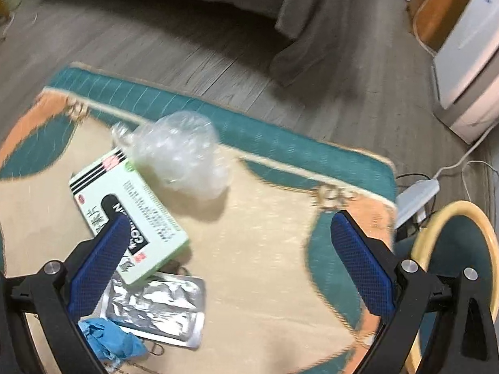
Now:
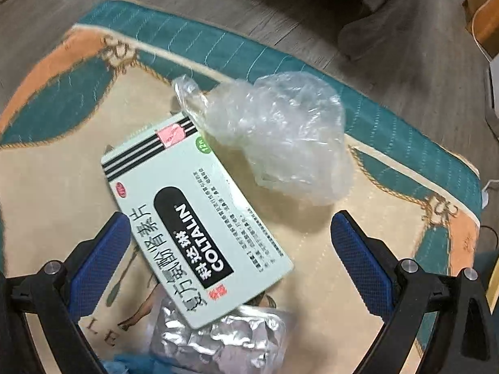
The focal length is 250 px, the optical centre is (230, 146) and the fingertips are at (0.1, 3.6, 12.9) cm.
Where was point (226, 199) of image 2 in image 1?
[144, 198]
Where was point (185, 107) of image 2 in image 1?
[119, 143]
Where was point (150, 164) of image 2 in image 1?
[98, 181]
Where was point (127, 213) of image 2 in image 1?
[85, 213]
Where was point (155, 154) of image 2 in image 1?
[101, 175]
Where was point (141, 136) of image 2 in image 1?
[93, 165]
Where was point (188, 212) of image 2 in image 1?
[121, 208]
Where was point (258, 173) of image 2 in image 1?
[162, 179]
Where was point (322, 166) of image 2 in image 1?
[200, 171]
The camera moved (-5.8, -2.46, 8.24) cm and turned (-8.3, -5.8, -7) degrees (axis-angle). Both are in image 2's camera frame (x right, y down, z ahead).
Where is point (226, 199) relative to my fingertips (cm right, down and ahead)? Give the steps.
In image 1: (144, 198)
Lens distortion: too large to triangulate
Depth by eye: about 14.4 cm
Right of the camera = (x - centre x) * depth / focal length = (226 - 230) * 14.4 / 250 = -0.2 cm
Down from the camera = (y - centre y) * depth / focal length = (199 - 146) * 14.4 / 250 = 3.1 cm
Offset = (right, down, depth) - fingertips = (-0.2, 3.1, 14.4) - (0.1, 3.6, 12.9) = (-0.3, -0.5, 1.5) cm
Between the fingers? no
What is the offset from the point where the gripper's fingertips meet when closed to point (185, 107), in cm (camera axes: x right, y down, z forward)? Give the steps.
In image 1: (119, 143)
Lens distortion: too large to triangulate
Depth by eye: about 17.5 cm
Right of the camera = (x - centre x) * depth / focal length = (185 - 230) * 17.5 / 250 = -3.1 cm
Down from the camera = (y - centre y) * depth / focal length = (107 - 146) * 17.5 / 250 = -2.7 cm
Offset = (right, down, depth) - fingertips = (-3.1, -2.7, 17.5) - (0.1, 3.6, 12.9) = (-3.2, -6.3, 4.6) cm
Between the fingers? no
